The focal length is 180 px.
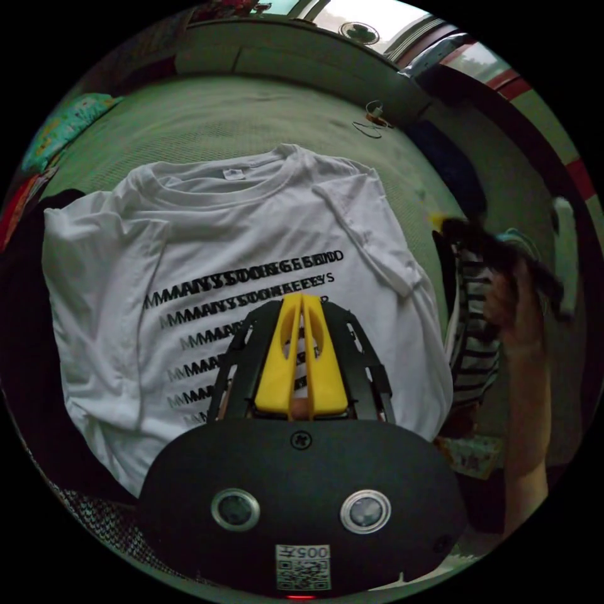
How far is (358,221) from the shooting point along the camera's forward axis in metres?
0.31

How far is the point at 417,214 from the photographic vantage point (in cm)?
43.2

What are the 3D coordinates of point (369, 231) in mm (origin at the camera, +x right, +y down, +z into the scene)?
(123, -142, 310)

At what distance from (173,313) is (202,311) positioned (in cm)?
3.7

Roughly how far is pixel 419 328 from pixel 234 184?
422 mm

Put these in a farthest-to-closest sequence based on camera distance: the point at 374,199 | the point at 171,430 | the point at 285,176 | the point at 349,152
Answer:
the point at 349,152
the point at 374,199
the point at 285,176
the point at 171,430

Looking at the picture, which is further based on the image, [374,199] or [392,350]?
[374,199]

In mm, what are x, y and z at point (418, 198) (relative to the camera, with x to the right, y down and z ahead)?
(400, -380, 481)

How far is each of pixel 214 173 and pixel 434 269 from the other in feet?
1.75

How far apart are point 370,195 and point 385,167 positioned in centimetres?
28.8

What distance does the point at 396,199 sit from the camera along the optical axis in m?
0.40

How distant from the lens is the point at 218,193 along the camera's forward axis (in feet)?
0.69

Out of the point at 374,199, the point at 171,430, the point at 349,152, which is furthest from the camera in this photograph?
the point at 349,152

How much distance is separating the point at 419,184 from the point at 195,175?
803 mm

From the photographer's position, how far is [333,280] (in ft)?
0.88

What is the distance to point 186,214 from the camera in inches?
7.43

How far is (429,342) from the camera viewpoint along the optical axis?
31.3cm

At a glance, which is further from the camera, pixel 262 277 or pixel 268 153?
pixel 268 153

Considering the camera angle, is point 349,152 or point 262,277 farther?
point 349,152

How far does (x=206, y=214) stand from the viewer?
20.2 centimetres

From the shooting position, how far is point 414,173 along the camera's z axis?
569 mm

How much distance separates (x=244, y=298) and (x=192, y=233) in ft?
0.38

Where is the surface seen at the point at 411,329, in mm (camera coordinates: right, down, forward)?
(201, 44, 301)
